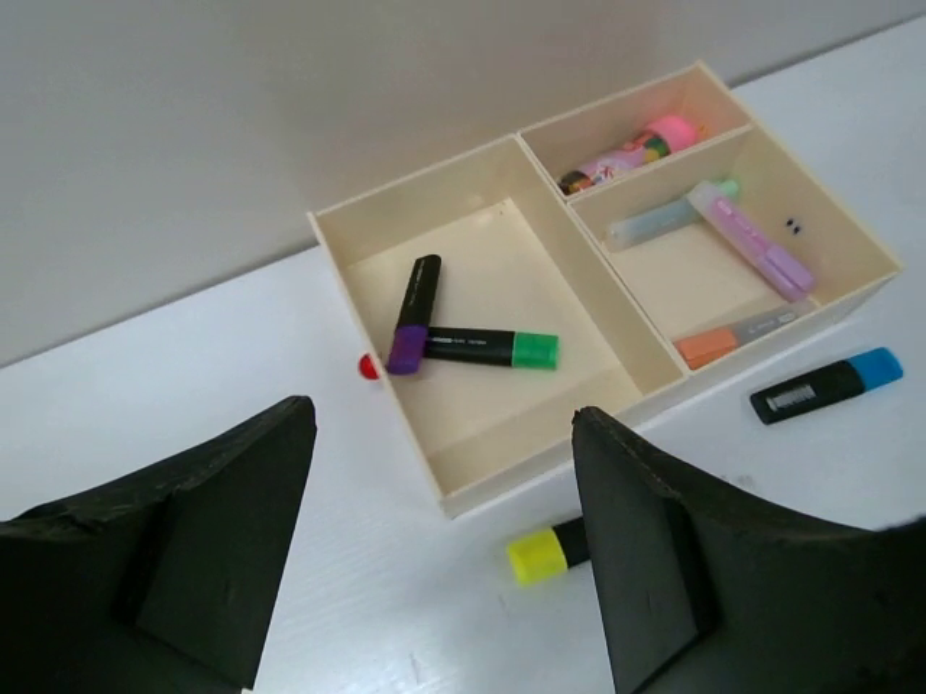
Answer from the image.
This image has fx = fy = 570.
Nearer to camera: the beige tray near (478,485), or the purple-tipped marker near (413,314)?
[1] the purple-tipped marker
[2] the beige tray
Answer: [2] the beige tray
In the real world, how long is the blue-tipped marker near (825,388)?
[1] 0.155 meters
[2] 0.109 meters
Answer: [2] 0.109 meters
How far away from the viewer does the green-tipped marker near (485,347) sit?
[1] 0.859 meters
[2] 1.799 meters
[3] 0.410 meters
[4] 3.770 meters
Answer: [3] 0.410 meters
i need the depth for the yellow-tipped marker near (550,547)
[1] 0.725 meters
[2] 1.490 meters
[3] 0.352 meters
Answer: [3] 0.352 meters
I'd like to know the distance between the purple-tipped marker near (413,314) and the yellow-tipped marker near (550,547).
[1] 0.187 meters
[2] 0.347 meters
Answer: [1] 0.187 meters
